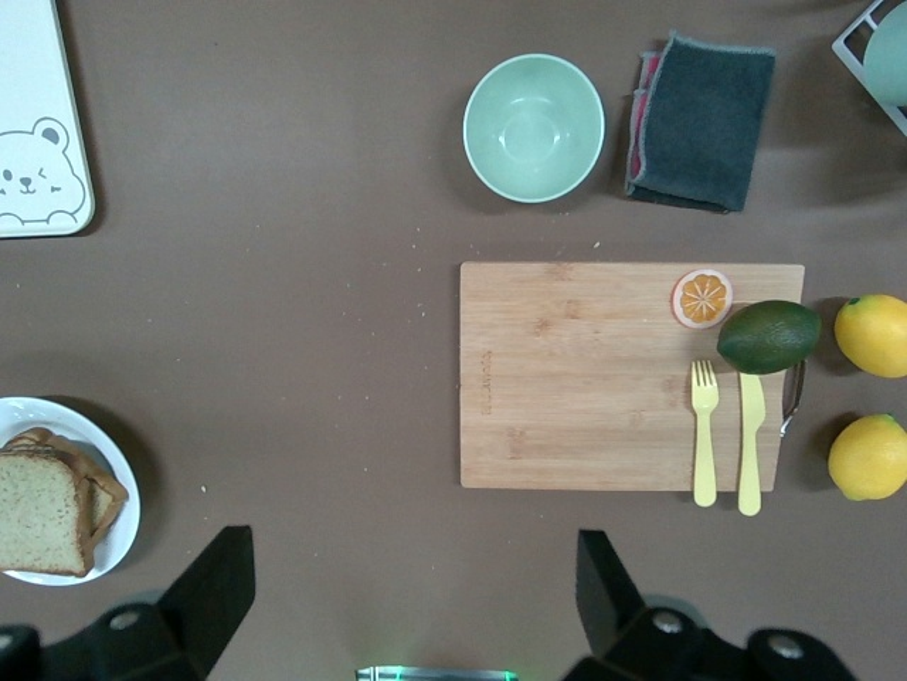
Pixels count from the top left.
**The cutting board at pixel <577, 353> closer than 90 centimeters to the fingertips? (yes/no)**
yes

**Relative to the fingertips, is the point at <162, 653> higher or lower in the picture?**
lower

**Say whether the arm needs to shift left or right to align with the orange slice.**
right

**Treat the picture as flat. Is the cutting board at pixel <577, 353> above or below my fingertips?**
above

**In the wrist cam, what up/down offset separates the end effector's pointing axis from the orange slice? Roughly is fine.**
6 centimeters up

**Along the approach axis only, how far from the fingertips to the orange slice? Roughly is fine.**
37 centimeters

